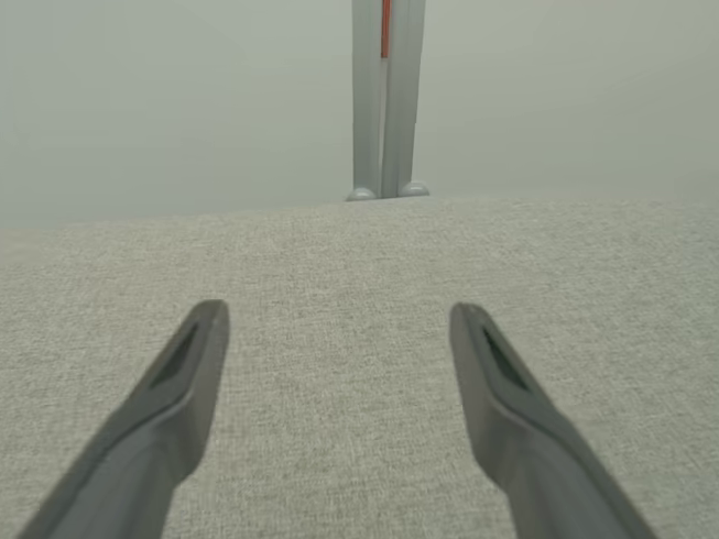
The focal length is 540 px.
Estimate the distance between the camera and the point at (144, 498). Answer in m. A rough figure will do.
0.07 metres

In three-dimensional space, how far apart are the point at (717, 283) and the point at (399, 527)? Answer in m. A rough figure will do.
0.20 metres

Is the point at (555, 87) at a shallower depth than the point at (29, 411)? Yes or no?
no

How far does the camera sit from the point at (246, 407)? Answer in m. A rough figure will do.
0.19 metres

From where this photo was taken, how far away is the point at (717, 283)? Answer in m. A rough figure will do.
0.26 metres

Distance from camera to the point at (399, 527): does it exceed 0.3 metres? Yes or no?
no

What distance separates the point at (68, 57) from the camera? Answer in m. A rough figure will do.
0.54 metres

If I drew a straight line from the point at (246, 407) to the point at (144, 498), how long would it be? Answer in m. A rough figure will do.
0.12 metres

